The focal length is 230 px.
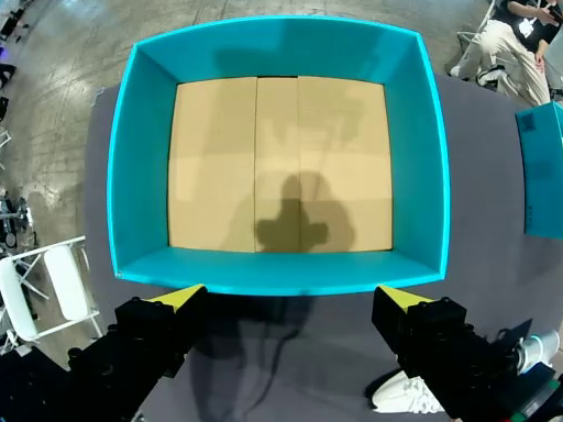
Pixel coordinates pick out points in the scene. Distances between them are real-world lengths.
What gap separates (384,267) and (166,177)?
341 millimetres

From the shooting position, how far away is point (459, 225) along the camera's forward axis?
33.4cm

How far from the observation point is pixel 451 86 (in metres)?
0.321

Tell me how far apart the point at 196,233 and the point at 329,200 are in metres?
0.210

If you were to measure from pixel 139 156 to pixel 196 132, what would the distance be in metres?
0.108

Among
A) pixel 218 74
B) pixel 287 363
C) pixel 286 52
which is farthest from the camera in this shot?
pixel 287 363

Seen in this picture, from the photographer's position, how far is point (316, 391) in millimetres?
358

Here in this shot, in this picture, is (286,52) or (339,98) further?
(339,98)

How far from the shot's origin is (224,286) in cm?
21.0

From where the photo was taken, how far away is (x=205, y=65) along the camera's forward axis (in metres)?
0.286

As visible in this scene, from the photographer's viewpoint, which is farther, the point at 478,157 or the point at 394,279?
the point at 478,157

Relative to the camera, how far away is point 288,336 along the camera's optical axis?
35.3cm

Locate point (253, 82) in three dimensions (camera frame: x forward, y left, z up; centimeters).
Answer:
(33.0, 4.7, 20.4)

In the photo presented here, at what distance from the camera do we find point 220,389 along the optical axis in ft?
1.198

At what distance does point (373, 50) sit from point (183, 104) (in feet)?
1.004

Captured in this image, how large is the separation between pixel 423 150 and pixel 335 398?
485mm

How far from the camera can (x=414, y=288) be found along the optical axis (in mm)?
343

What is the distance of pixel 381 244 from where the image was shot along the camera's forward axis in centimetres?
33.7

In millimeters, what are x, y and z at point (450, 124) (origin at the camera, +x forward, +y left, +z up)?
(326, -312, 158)

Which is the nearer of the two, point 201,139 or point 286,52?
point 286,52

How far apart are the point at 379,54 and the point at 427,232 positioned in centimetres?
24.2

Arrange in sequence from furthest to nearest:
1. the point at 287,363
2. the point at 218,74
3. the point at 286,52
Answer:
the point at 287,363, the point at 218,74, the point at 286,52

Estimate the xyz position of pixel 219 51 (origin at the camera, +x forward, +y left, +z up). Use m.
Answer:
(0.252, 0.087, 0.214)
